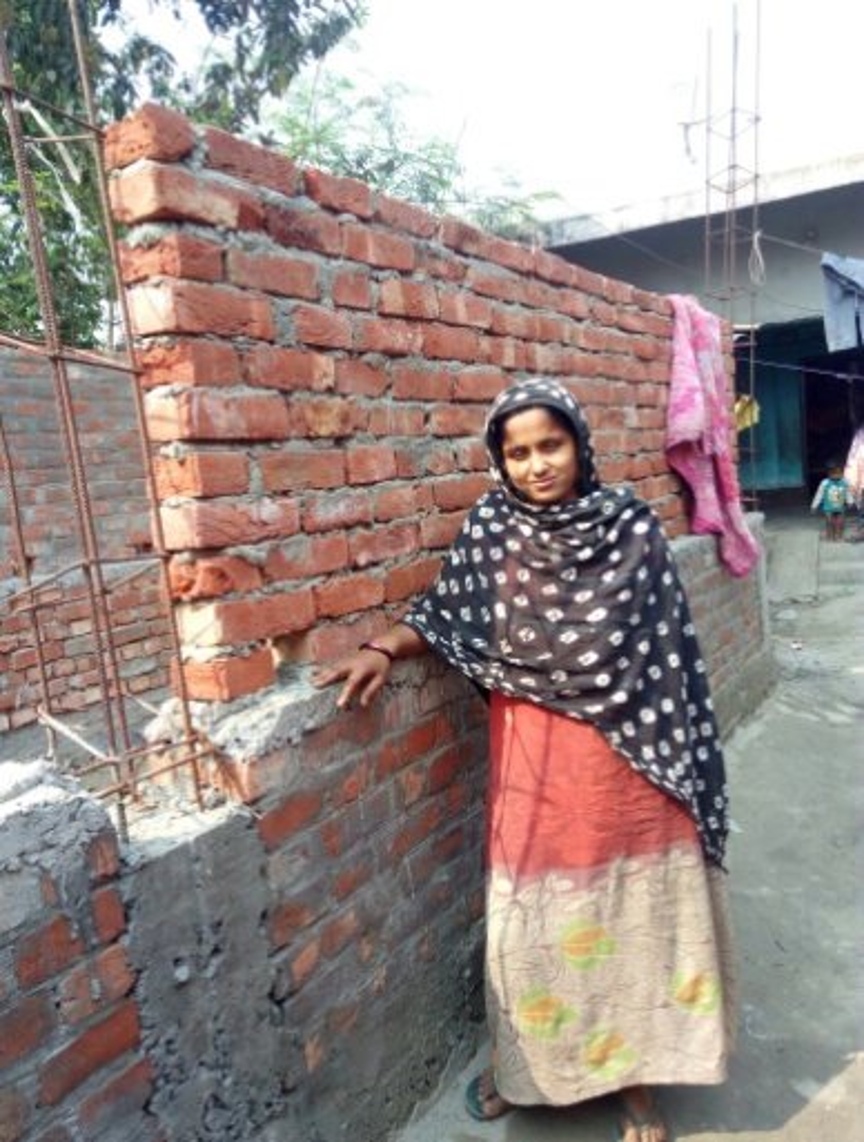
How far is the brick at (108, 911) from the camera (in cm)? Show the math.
Edge pixels: (105, 885), (111, 941)
True span ≈ 8.8 cm
Span in pixels = √((111 - 105)² + (941 - 885)²) = 56 px
Focal length ≈ 820 px
Depth = focal length × true span / span in pixels = 820 × 8.8 / 56 = 128.9 cm
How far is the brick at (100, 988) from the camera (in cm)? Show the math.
Edge pixels: (57, 1010), (131, 967)
True span ≈ 13.1 cm
Span in pixels = √((131 - 57)² + (1010 - 967)²) = 86 px
Depth = focal length × true span / span in pixels = 820 × 13.1 / 86 = 124.9 cm
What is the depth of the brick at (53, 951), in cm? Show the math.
Edge pixels: (15, 975), (80, 938)
True span ≈ 10.8 cm
Span in pixels = √((80 - 15)² + (975 - 938)²) = 75 px
Depth = focal length × true span / span in pixels = 820 × 10.8 / 75 = 118.1 cm
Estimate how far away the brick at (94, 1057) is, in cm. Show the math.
Edge pixels: (39, 1093), (137, 1018)
True span ≈ 18.8 cm
Span in pixels = √((137 - 39)² + (1093 - 1018)²) = 123 px
Depth = focal length × true span / span in pixels = 820 × 18.8 / 123 = 125.3 cm
